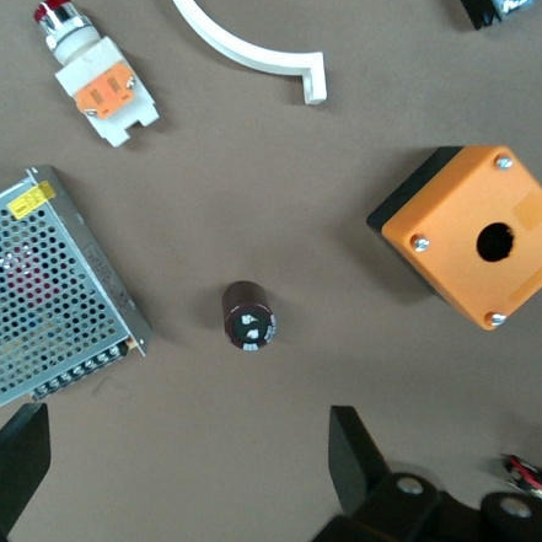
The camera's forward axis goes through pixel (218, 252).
Q1. Using camera axes x right, y down, z forward, what displacement in inches would take the gripper's fingertips to the capacitor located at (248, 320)?
A1. [1.1, -0.9, 4.4]

